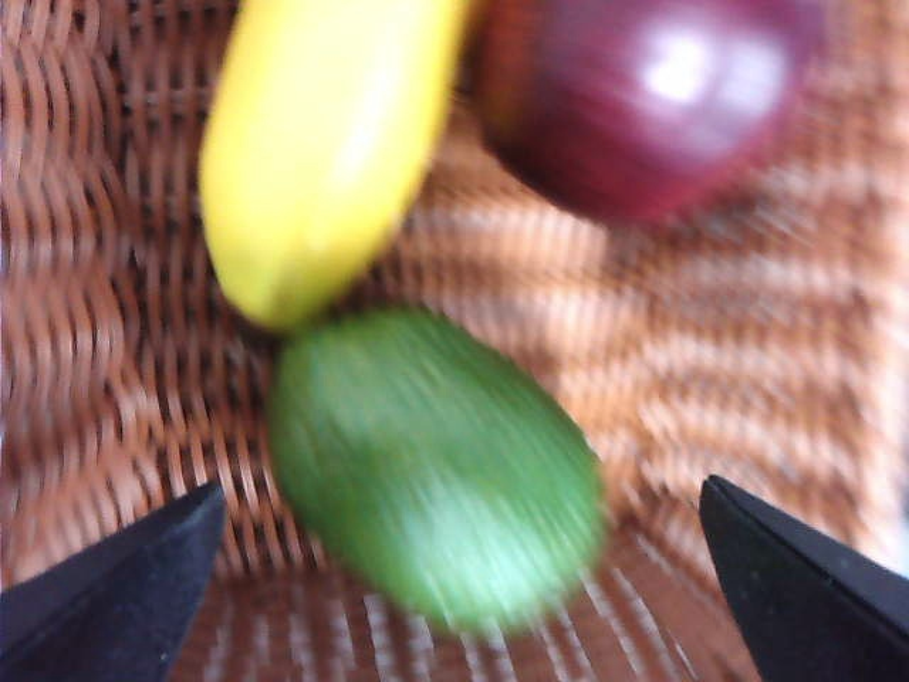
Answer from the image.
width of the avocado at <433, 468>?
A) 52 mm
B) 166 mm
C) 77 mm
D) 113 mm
A
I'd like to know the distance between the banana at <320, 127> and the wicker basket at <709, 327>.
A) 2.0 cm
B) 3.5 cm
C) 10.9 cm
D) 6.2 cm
C
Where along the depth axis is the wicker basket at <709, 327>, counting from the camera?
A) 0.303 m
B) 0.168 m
B
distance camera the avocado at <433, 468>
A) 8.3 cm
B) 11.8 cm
B
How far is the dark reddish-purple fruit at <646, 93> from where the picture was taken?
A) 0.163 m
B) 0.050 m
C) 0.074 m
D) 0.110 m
D
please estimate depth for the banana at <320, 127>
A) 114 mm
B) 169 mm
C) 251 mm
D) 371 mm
A
